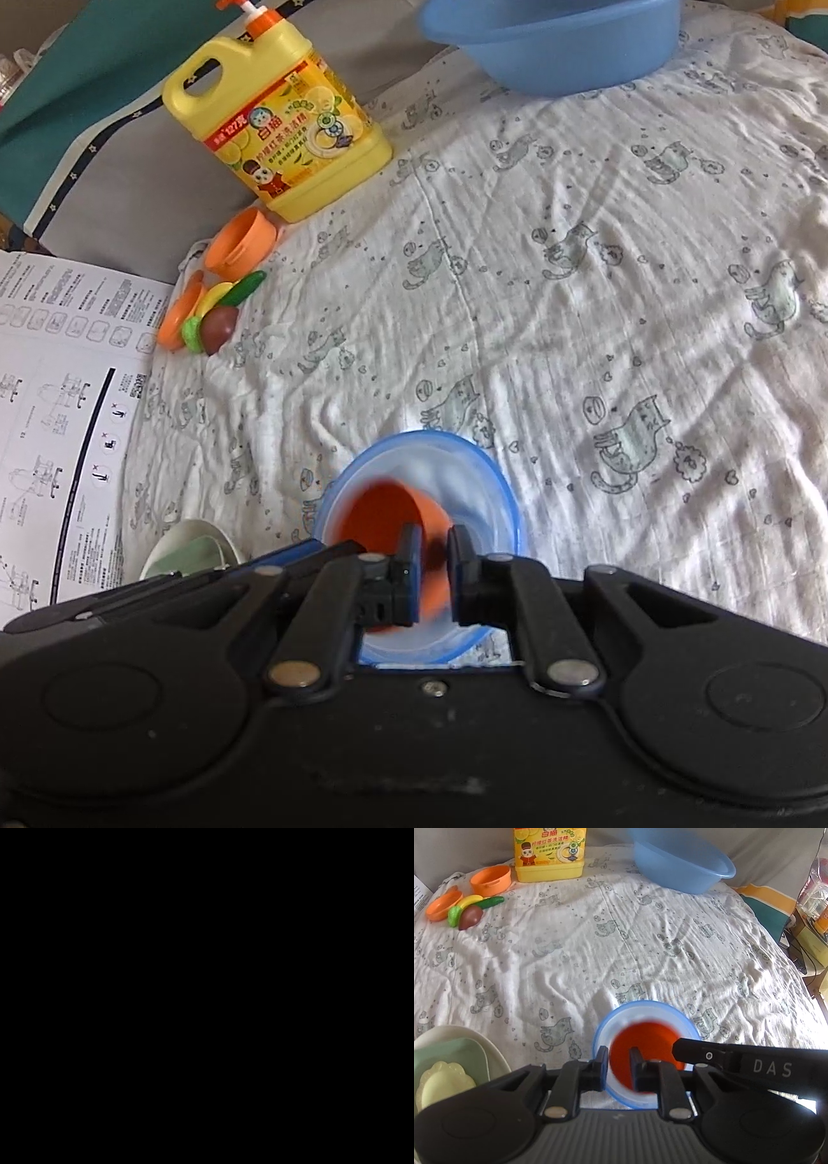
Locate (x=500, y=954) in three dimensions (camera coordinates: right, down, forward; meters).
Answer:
(-0.170, -0.059, 0.262)

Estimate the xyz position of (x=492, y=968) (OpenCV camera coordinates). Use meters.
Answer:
(-0.174, -0.038, 0.248)

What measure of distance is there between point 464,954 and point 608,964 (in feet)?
0.737

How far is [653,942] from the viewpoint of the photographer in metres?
0.324

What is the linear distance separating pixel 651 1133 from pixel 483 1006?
245 mm

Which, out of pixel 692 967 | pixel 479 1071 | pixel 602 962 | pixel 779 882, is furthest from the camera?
pixel 779 882

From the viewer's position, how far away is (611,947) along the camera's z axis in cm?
30.2

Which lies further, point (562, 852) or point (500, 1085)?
point (562, 852)

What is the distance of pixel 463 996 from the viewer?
8.71 inches

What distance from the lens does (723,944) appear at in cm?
35.6

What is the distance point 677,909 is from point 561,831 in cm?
27.9

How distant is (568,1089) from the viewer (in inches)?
2.90

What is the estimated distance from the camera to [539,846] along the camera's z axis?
1.030ft

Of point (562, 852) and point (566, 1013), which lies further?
point (562, 852)

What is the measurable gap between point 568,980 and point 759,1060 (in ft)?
0.745

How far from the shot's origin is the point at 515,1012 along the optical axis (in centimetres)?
22.2

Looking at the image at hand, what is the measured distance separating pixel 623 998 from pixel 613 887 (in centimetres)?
26.0

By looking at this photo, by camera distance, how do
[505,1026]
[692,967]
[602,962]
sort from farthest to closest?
[692,967]
[602,962]
[505,1026]

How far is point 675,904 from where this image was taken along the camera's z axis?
15.81 inches

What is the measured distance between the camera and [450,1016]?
204 mm

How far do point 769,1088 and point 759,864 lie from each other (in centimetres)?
74.0

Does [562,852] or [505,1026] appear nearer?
[505,1026]

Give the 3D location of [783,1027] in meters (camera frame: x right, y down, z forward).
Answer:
(0.272, 0.051, 0.274)
